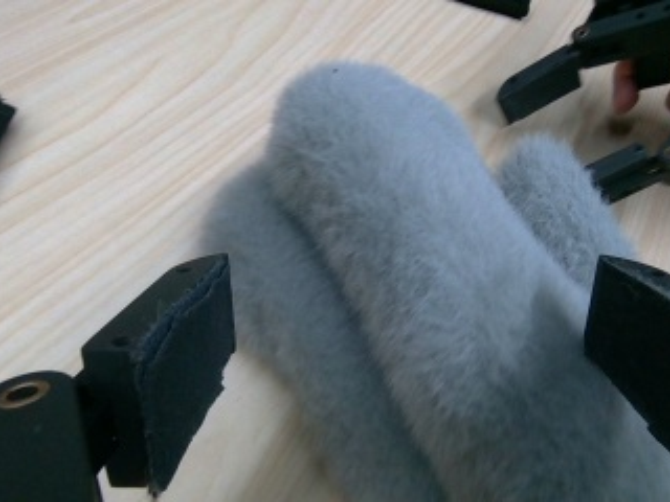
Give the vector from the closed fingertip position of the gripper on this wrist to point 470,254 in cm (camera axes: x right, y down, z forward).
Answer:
(1.7, -0.7, 0.6)

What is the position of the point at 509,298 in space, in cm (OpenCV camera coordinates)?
(4.3, 1.2, 11.0)

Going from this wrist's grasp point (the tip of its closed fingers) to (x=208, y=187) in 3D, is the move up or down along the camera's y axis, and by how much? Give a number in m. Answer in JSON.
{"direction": "up", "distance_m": 0.034}

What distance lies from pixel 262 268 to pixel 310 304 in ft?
0.080

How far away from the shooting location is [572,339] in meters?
0.101

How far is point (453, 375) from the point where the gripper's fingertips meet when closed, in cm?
2.5

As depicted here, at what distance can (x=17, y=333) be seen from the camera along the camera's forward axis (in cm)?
15.2

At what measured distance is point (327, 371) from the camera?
5.77 inches

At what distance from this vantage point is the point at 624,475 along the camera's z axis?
0.286 ft

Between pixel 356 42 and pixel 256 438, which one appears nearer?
pixel 256 438

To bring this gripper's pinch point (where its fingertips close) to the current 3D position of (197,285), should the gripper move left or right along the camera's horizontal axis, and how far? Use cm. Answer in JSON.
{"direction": "left", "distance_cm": 4.3}

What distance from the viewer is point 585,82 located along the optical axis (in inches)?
10.57

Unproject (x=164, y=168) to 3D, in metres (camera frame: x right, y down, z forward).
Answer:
(-0.070, -0.034, 0.193)

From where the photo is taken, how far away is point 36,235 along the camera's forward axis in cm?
17.1

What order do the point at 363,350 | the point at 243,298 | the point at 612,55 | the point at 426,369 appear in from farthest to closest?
the point at 612,55 > the point at 243,298 > the point at 363,350 > the point at 426,369

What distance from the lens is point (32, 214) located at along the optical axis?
17.5 centimetres

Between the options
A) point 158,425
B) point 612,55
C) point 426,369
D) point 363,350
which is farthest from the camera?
point 612,55

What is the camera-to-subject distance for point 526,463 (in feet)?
0.297

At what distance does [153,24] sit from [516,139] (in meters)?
0.197

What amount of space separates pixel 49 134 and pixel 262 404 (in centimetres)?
14.2

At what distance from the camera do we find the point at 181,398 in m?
0.078

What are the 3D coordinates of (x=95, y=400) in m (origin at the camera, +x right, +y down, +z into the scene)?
(-0.034, 0.021, 0.068)

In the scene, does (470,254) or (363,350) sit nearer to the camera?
(470,254)

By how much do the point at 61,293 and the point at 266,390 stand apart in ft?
0.253

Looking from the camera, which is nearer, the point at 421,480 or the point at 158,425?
the point at 158,425

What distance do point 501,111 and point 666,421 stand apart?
8.07 inches

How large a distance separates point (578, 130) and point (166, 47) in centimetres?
22.4
